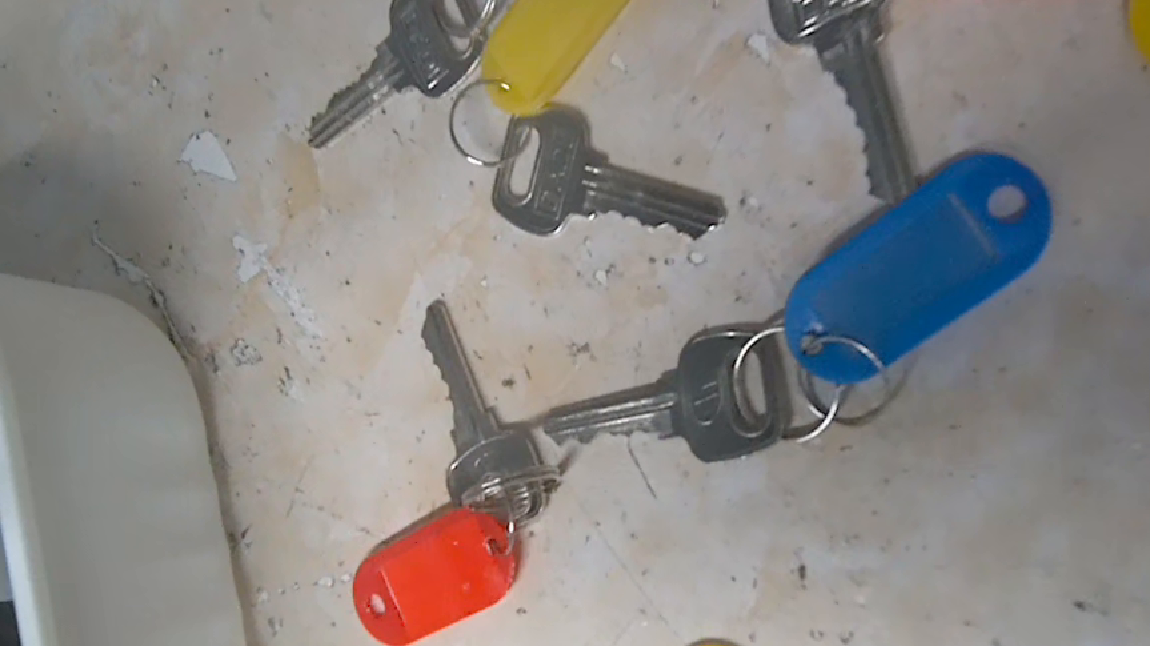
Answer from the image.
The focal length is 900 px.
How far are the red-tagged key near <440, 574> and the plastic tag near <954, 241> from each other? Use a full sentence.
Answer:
The distance from the red-tagged key near <440, 574> to the plastic tag near <954, 241> is 12.4 centimetres.
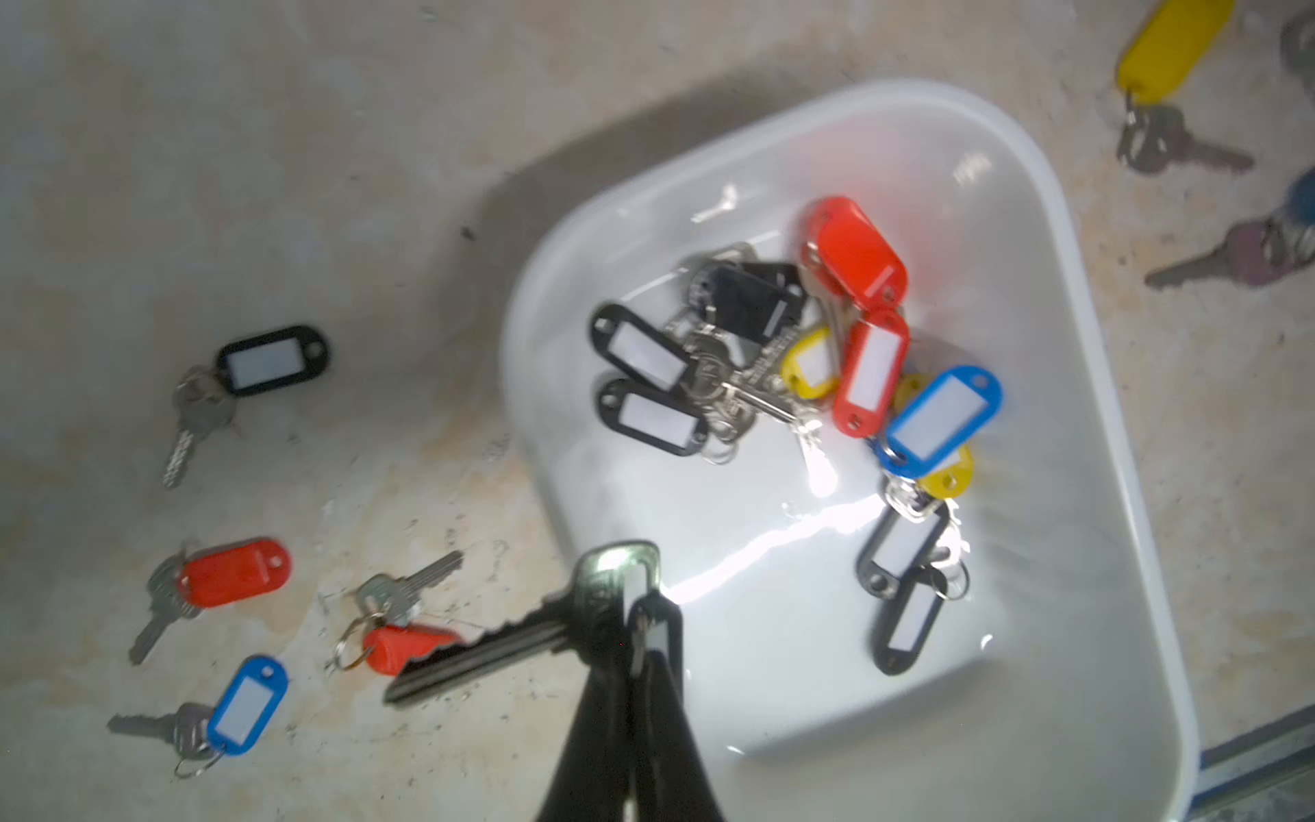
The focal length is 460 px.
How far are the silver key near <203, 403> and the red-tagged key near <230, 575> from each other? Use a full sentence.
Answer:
The distance from the silver key near <203, 403> to the red-tagged key near <230, 575> is 7.2 centimetres.
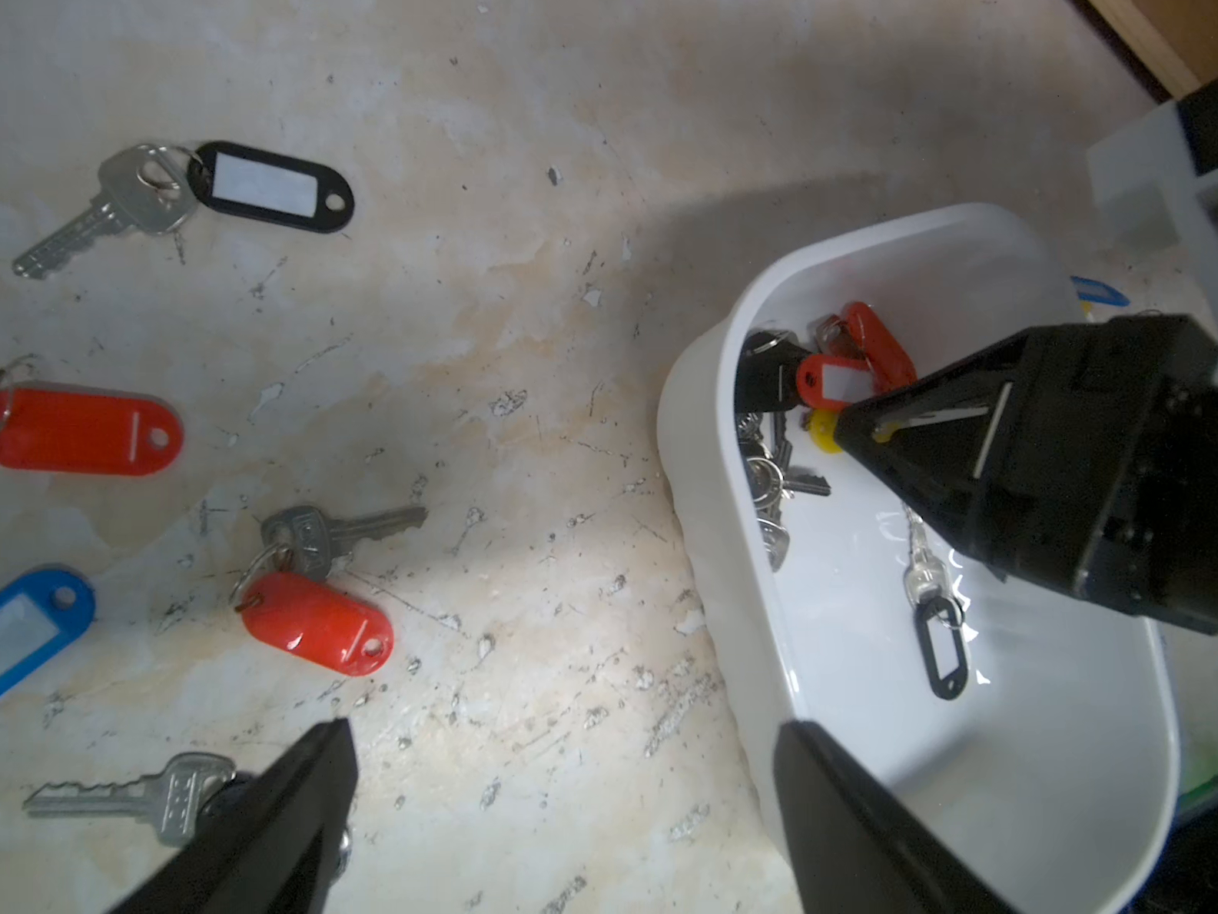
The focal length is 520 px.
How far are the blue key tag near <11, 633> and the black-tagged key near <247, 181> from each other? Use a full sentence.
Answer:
The distance from the blue key tag near <11, 633> to the black-tagged key near <247, 181> is 14.3 centimetres.
